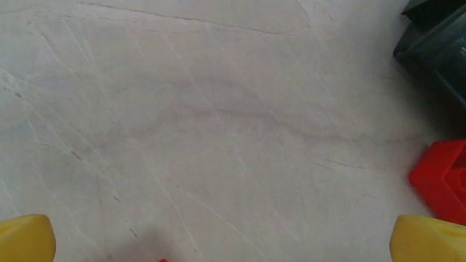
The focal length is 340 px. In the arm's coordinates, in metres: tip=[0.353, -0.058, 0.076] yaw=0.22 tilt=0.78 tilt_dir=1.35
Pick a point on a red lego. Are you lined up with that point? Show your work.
Red lego: at (458, 186)
Spot straight below the gripper: (171, 218)
Offset right in the image ≈ 0.147 m
Offset up in the image ≈ 0.011 m
Image right, in the arm's axes = (cos(yaw), sin(yaw)) = (cos(0.22), sin(0.22)) = (0.976, 0.218)
Image up, in the arm's axes = (-sin(yaw), cos(yaw)) = (-0.218, 0.976)
Move = offset right · image right + offset up · image up = 0.147 · (0.976, 0.218) + 0.011 · (-0.218, 0.976) = (0.141, 0.043) m
Goal = tip + move = (0.353, -0.058) + (0.141, 0.043) = (0.494, -0.015) m
Distance to move = √(0.141² + 0.043²) = 0.147 m
Lined up (within 0.02 m)? 0.147 ≥ 0.02, so no
